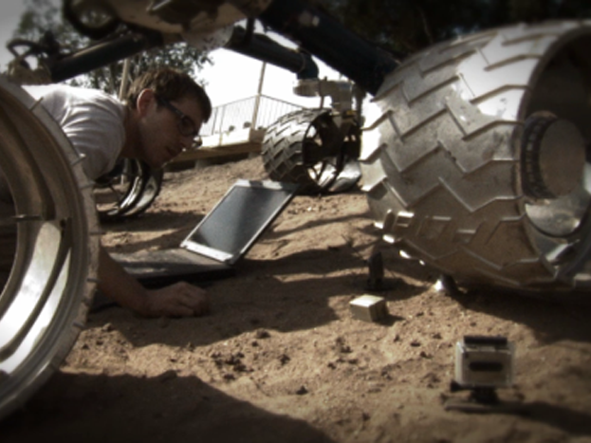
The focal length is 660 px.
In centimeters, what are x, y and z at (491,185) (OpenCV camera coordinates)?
(50, -9, 168)

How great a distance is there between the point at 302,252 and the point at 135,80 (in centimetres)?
115

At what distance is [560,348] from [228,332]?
1.05 metres

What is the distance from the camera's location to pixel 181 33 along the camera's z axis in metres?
1.53

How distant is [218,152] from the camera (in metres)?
8.66

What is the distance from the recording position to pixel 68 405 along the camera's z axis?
1650mm

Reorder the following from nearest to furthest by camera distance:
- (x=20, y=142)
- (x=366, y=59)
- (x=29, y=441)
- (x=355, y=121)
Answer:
(x=29, y=441), (x=20, y=142), (x=366, y=59), (x=355, y=121)

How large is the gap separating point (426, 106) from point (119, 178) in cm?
406

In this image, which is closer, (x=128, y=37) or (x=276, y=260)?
(x=128, y=37)

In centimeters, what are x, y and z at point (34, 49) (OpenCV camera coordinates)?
(-65, -43, 164)

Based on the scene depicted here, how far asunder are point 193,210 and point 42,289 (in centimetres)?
346

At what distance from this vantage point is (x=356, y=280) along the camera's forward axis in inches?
109

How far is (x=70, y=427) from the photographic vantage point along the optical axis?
1532 millimetres

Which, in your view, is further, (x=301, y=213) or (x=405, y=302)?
(x=301, y=213)

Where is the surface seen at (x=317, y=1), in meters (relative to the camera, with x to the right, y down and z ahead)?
(0.06, -0.62, 1.86)

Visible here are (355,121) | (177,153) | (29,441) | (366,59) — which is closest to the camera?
(29,441)

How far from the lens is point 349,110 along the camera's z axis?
355cm

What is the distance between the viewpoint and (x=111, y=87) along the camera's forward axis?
316cm

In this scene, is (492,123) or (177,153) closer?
(492,123)

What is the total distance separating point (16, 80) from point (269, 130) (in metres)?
2.79

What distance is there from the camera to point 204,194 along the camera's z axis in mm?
6212

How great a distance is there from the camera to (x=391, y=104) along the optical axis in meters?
1.90

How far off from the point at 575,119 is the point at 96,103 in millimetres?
1654
